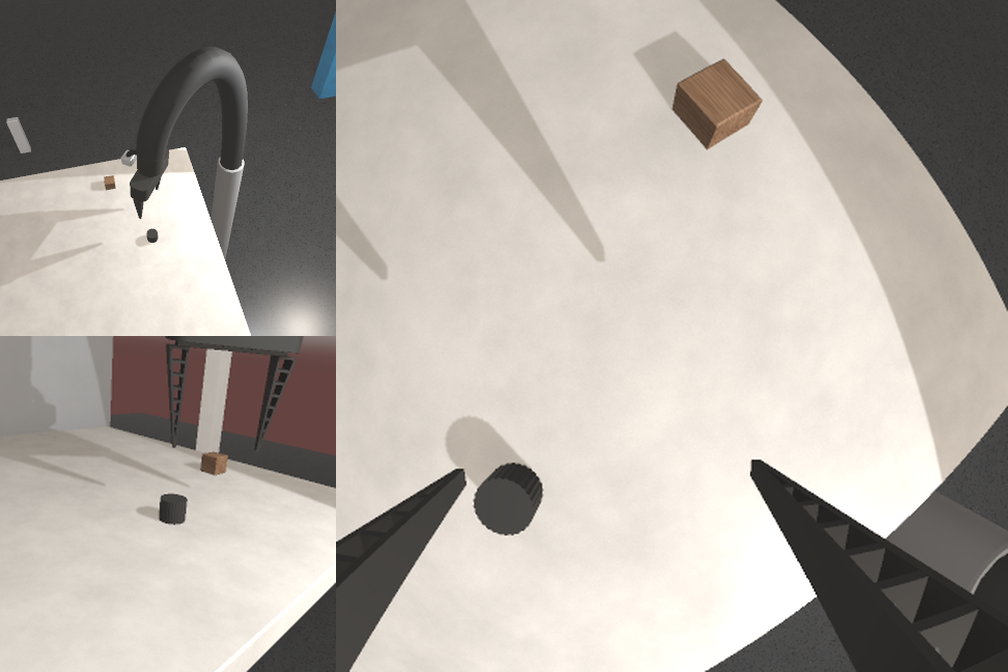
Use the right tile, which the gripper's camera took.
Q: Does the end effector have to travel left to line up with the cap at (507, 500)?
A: yes
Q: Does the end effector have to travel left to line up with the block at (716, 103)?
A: no
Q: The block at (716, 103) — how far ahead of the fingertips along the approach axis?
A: 2.6 inches
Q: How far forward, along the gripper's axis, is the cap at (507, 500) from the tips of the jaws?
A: 2.1 inches
